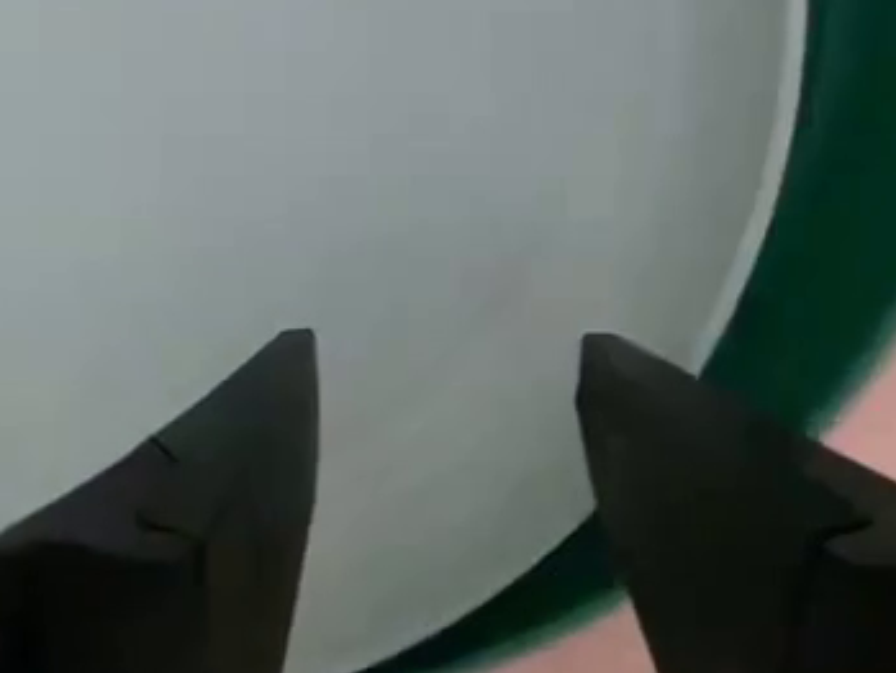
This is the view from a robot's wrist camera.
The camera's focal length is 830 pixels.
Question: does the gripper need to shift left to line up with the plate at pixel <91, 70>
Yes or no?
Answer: Yes.

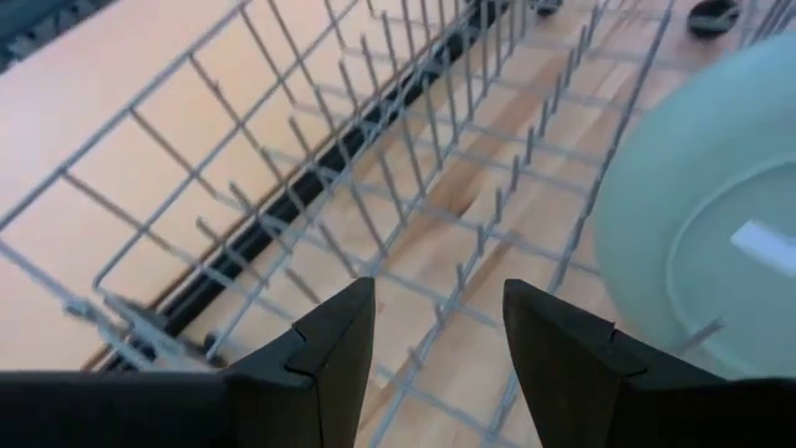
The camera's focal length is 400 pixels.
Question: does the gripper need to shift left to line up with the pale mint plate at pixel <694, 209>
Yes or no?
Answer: No.

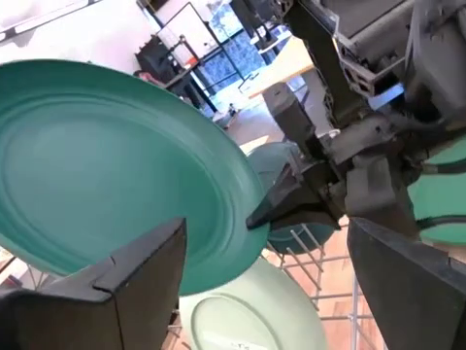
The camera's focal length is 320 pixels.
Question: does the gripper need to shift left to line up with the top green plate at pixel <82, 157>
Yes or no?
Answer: Yes.

